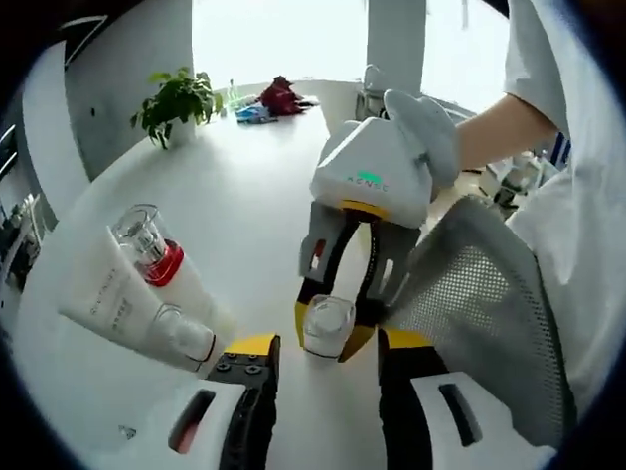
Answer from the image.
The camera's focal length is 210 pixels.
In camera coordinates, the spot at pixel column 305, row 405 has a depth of 0.159 m.
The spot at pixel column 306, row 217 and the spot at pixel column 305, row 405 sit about 0.284 m from each other.
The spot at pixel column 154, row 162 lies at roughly 0.600 m from the camera.
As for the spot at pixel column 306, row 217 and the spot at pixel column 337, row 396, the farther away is the spot at pixel column 306, row 217.
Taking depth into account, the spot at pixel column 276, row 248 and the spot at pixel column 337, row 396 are 0.217 m apart.
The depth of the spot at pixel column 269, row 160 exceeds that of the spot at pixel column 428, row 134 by 0.439 m.
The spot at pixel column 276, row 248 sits 0.309 m from the camera.
